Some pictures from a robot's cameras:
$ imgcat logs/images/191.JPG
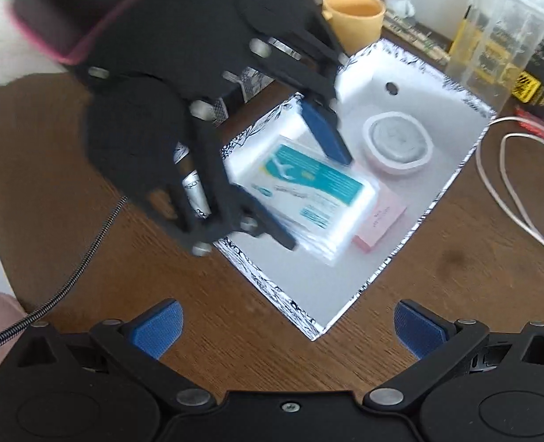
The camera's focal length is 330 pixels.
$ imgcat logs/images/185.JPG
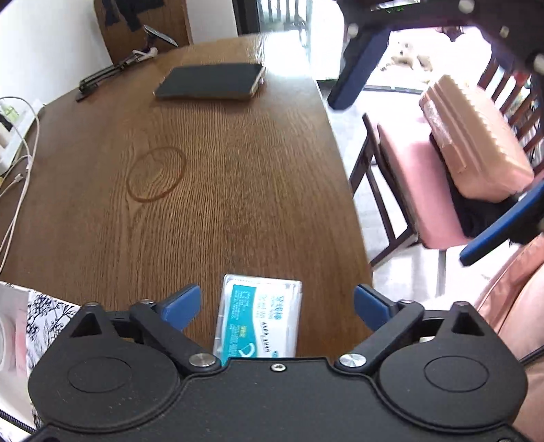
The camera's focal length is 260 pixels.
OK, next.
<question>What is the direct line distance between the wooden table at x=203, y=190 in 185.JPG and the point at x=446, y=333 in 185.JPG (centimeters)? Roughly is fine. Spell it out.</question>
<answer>nineteen centimetres</answer>
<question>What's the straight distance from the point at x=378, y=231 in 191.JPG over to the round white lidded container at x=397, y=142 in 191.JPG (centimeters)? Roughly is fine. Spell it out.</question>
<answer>ten centimetres</answer>
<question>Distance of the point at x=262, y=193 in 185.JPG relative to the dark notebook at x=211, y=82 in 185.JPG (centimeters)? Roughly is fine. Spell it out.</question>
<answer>seventeen centimetres</answer>
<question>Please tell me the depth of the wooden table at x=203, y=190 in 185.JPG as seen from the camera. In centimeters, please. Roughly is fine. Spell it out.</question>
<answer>twenty-one centimetres</answer>
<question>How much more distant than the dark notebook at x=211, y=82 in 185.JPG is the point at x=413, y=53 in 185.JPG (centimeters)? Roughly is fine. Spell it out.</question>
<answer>one hundred seven centimetres</answer>
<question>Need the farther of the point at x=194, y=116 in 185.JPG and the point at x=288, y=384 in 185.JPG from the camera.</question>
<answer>the point at x=194, y=116 in 185.JPG</answer>
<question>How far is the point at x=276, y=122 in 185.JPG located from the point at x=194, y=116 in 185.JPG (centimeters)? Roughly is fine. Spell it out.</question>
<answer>nine centimetres</answer>
